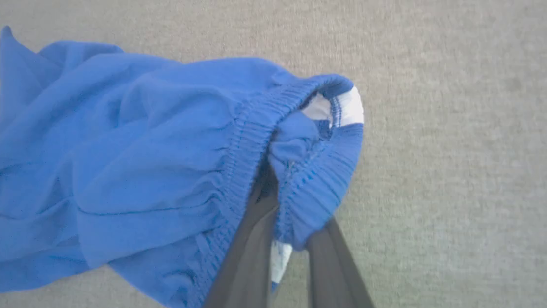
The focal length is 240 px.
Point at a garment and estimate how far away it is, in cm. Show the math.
Position in the image: (136, 107)
Edge pixels: (148, 294), (177, 62)
Size in pixels = √((177 − 148)² + (294 − 62)²) = 234 px
Physical size ≈ 13.3 cm
Distance from the camera = focal length × physical size / size in pixels = 240 × 13.3 / 234 = 13.6 cm
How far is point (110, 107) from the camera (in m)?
0.150
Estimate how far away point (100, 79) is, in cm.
15.2
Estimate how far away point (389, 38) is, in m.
0.151
